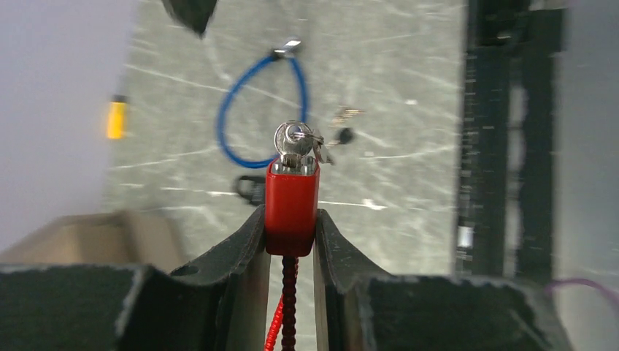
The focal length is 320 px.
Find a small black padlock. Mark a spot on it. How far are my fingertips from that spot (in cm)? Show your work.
Where the fingertips would meet: pixel (295, 214), depth ≈ 14.9 cm
Small black padlock: pixel (248, 183), depth ≈ 57.8 cm
Forward = object depth - fingertip depth = 57.8 - 14.9 = 42.9 cm
Right of the fingertips ≈ -10.4 cm
Down from the fingertips ≈ -0.7 cm
Total distance = sqrt(forward^2 + right^2 + down^2) = sqrt(42.9^2 + (-10.4)^2 + (-0.7)^2) = 44.1 cm
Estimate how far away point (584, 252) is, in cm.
40.8
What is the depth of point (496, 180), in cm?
45.4
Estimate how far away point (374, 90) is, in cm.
53.2
